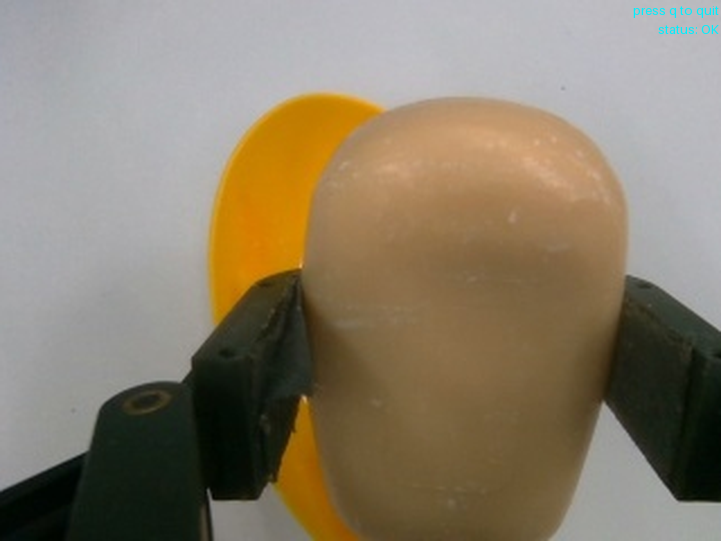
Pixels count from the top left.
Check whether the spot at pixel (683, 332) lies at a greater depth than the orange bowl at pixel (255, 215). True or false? False
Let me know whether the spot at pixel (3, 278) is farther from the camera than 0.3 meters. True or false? False
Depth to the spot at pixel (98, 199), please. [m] Approximately 0.185 meters
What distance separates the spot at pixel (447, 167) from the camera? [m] Approximately 0.073 meters
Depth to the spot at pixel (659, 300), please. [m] Approximately 0.082 meters
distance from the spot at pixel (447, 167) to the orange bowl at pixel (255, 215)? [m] Approximately 0.070 meters
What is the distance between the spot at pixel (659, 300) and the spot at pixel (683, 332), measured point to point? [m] Approximately 0.012 meters
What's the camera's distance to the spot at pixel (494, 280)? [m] Approximately 0.076 meters
